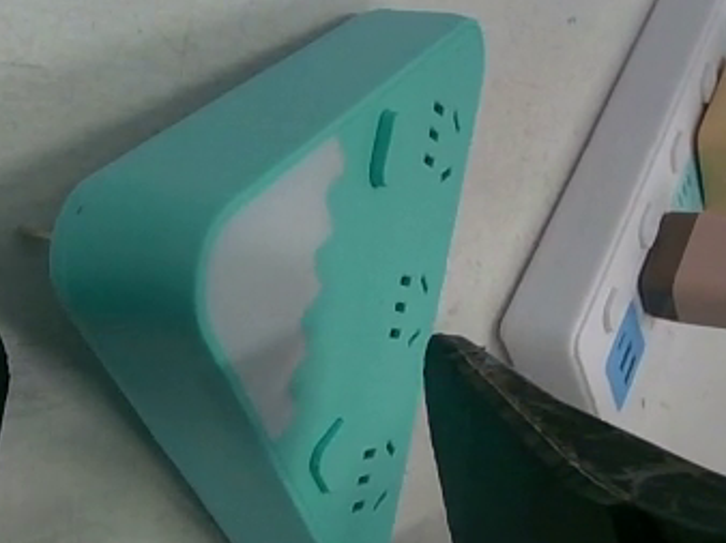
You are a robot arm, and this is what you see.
Splitting the image down the middle and listing items per half, on which half's list, right or left, does the teal adapter at x=250, y=265 appear?
a) right
b) left

b

If something struck the teal adapter at x=250, y=265 on its right as seen in the photo, would the teal adapter at x=250, y=265 move toward the middle or the edge of the frame?
a) the middle
b) the edge

b

If a radar at the camera scanned the scene, which of the white power strip at x=581, y=335 or the teal adapter at x=250, y=265 would give the longer echo delay?
a) the teal adapter
b) the white power strip

b

Suppose a depth-based mist overlay is applied to the picture. Which of the teal adapter at x=250, y=265 or the white power strip at x=581, y=335 would be hidden more by the mist?
a) the white power strip
b) the teal adapter

a

